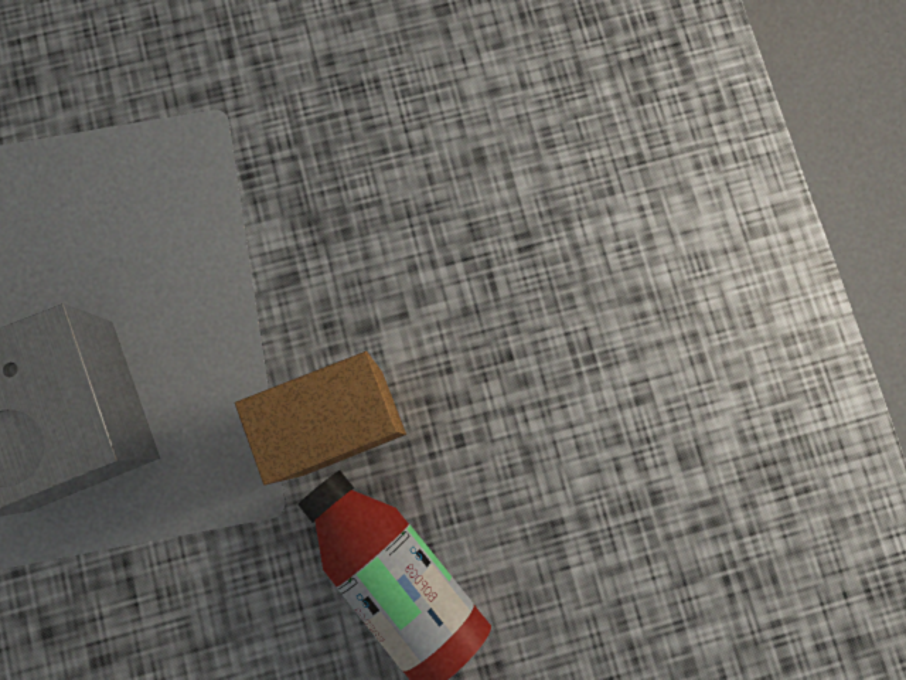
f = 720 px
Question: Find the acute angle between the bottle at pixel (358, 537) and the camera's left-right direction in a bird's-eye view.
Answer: 50°

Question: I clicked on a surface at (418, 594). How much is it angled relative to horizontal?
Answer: 21°

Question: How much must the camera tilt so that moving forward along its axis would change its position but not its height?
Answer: 82°

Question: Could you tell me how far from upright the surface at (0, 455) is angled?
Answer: 90°

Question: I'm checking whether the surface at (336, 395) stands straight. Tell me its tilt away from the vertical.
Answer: 90°

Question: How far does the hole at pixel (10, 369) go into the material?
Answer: 0.005 metres

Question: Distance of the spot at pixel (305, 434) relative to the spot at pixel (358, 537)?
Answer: 0.076 metres

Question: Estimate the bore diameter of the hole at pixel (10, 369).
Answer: 0.008 metres

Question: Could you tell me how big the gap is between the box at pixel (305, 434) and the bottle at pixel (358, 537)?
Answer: 0.005 metres

